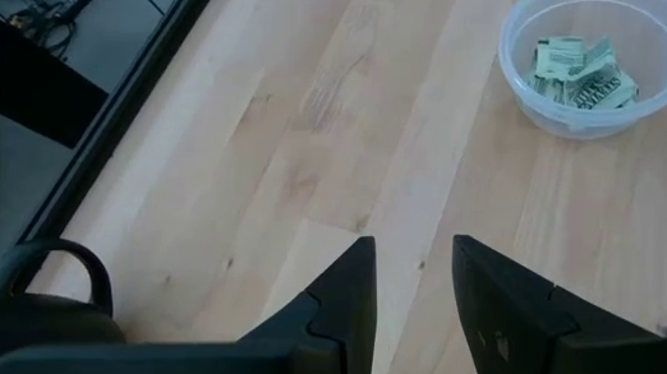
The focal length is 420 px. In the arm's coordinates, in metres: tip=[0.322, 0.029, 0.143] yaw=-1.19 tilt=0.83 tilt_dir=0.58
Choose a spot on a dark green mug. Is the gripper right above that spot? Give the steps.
Dark green mug: pixel (13, 321)
Spot straight below the gripper: (445, 319)
Offset right in the image ≈ -0.222 m
Offset up in the image ≈ -0.006 m
Image right, in the arm's axes = (cos(yaw), sin(yaw)) = (cos(-1.19), sin(-1.19)) = (0.372, -0.928)
Image up, in the arm's axes = (-sin(yaw), cos(yaw)) = (0.928, 0.372)
Move = offset right * image right + offset up * image up = -0.222 * (0.372, -0.928) + (-0.006) * (0.928, 0.372) = (-0.088, 0.204) m
Goal = tip + move = (0.322, 0.029) + (-0.088, 0.204) = (0.234, 0.233) m
Length of the move = sqrt((-0.088)^2 + 0.204^2) = 0.222 m
Lined up (within 0.02 m)? 0.222 >= 0.02, so no
